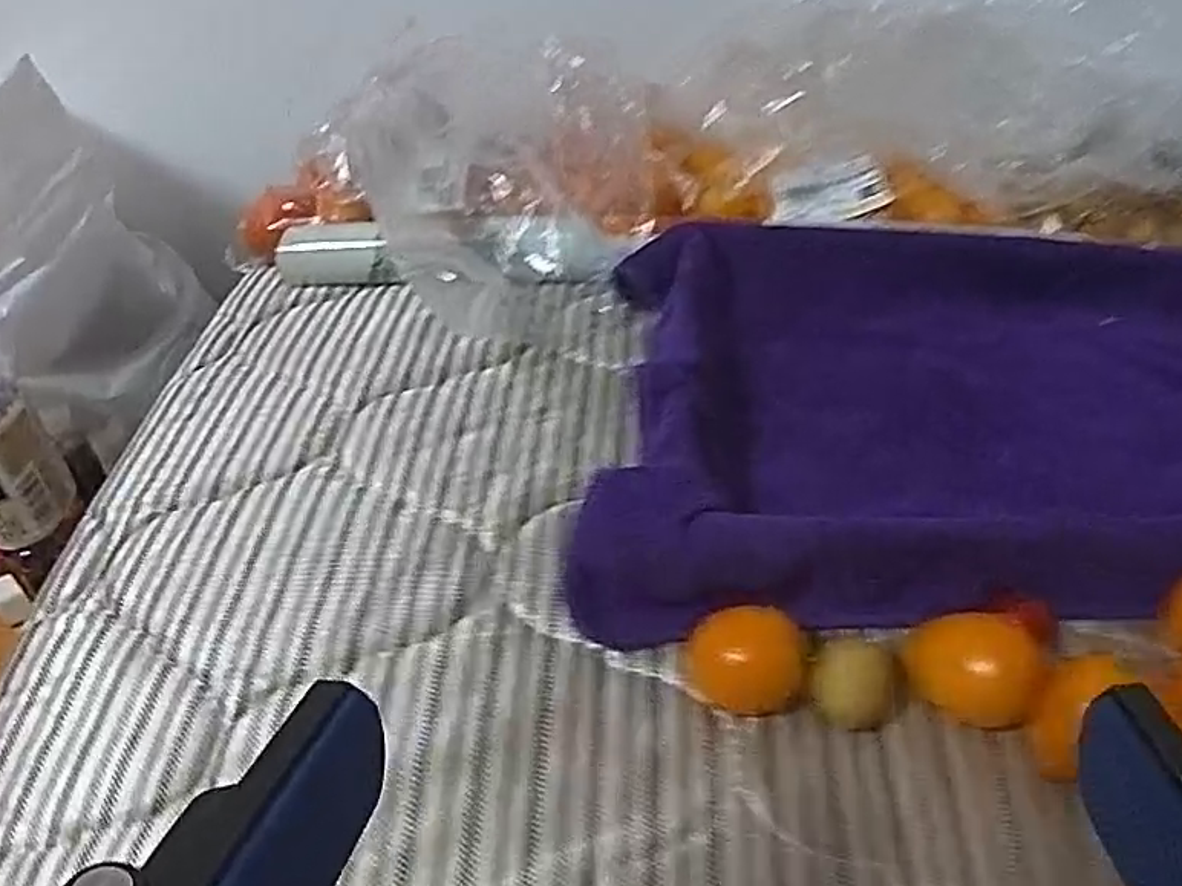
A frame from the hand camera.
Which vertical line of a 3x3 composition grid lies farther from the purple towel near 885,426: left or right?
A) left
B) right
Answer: A)
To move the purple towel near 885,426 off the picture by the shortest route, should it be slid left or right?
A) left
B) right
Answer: B)
